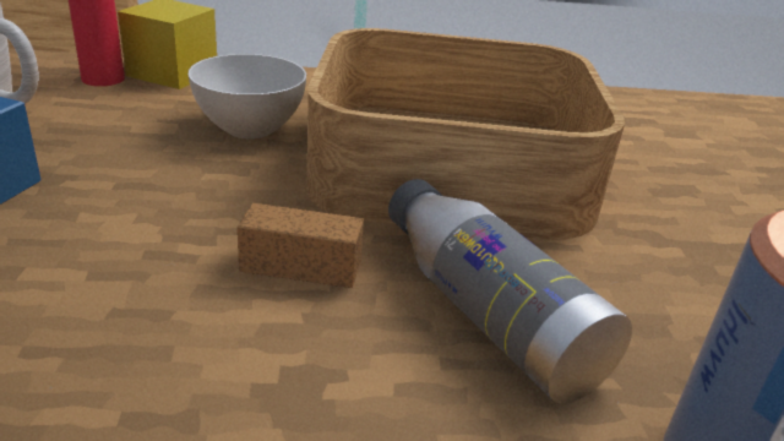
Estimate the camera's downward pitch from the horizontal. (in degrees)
32°
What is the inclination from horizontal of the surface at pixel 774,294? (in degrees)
90°
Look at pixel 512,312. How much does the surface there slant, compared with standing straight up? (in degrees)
27°
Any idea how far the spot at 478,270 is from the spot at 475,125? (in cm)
10.2 centimeters
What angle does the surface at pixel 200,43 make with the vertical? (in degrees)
0°
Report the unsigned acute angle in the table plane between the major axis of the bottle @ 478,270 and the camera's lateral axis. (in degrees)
59°
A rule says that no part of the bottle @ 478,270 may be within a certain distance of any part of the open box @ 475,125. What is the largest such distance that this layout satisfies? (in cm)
0.5 centimeters
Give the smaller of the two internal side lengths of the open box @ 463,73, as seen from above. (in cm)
16.2 centimeters
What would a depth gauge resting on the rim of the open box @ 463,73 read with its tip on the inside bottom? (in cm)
6.3 centimeters
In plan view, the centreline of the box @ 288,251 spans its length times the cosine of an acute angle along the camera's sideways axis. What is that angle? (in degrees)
8°
